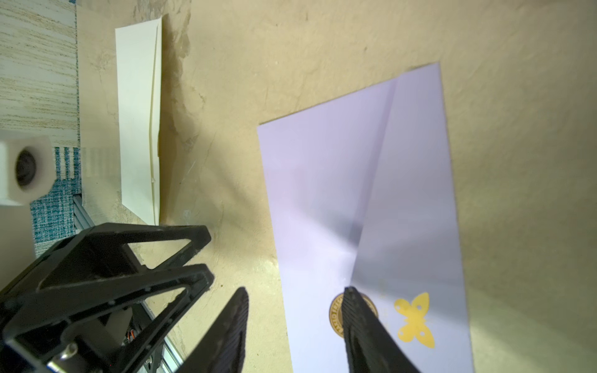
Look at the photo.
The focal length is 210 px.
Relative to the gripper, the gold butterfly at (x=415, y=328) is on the right.
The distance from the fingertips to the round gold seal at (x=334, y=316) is 56 mm.
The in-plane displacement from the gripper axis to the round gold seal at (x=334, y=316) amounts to 25 mm to the right and 44 mm down.
